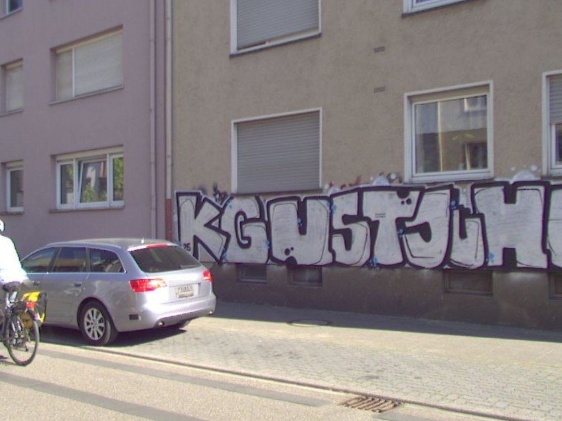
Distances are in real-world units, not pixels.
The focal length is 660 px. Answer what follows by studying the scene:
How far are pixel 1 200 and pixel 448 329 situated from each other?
13350 mm

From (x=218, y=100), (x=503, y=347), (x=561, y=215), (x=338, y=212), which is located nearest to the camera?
(x=503, y=347)

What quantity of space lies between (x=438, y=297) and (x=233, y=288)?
4202 mm

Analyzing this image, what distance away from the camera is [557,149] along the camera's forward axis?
1007cm

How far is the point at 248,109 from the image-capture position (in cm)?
1308

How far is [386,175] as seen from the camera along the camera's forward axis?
37.4 feet

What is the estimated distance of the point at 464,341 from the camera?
30.2ft

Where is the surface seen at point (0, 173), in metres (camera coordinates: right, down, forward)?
(-8.04, -1.05, 18.26)

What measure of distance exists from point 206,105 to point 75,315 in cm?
602

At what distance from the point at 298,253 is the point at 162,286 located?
3.93 metres

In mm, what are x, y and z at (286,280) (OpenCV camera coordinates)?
(89, 1282, 12545)

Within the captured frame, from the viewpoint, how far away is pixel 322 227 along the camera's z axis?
12094 mm

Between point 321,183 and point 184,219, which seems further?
point 184,219

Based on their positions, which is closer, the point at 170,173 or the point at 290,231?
the point at 290,231

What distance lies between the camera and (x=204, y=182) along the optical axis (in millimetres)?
13727

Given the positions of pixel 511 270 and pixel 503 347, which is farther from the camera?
pixel 511 270

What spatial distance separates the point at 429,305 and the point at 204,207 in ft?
16.7

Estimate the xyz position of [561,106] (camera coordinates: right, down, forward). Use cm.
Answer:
(394, -143, 1000)

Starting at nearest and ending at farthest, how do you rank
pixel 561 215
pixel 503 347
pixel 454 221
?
pixel 503 347 < pixel 561 215 < pixel 454 221

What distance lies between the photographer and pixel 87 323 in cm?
921

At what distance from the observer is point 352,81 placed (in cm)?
1182

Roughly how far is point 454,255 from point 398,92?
9.06ft

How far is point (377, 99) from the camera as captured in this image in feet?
37.8
